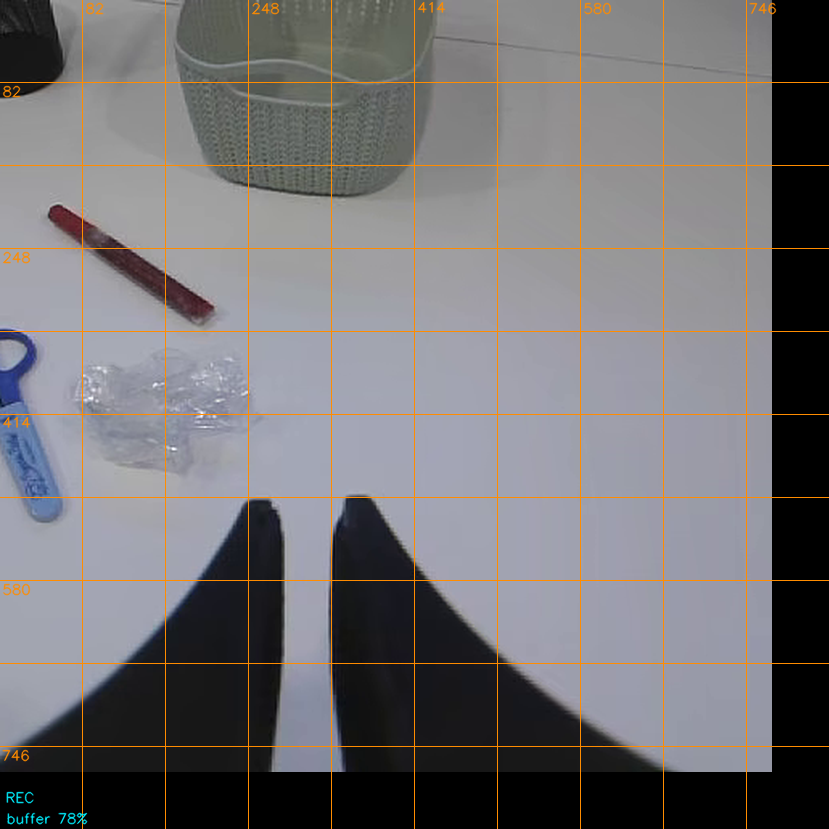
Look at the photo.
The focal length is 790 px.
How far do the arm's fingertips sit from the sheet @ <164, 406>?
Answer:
30.1 cm.
